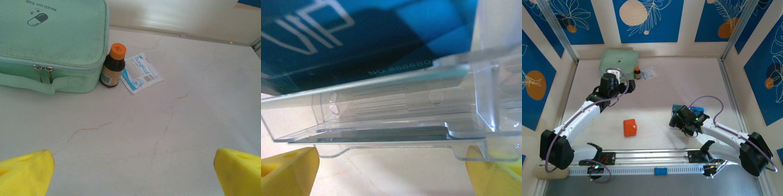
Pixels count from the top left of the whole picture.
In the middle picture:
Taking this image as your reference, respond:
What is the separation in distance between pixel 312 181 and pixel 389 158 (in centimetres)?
5.5

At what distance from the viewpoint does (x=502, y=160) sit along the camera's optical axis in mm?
74

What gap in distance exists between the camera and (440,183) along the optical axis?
11.6 centimetres

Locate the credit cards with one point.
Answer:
[322,49]

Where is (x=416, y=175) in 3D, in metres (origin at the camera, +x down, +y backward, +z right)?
(0.059, -0.121, 0.020)

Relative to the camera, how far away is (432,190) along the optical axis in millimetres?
120

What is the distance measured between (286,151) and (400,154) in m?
0.127

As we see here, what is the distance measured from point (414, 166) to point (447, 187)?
0.027 m

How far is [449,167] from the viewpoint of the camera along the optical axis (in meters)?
0.110

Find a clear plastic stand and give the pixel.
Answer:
(383, 116)

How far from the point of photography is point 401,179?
12.6cm

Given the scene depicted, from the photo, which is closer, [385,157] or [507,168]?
[507,168]

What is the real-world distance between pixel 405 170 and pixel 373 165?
0.027m

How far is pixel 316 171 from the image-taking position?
93 mm

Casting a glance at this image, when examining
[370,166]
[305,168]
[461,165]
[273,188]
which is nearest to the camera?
[273,188]

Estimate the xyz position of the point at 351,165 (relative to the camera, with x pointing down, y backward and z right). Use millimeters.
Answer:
(59, -139, -34)

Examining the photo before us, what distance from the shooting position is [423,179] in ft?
0.393

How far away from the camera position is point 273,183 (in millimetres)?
61

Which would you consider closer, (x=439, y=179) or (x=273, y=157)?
(x=273, y=157)
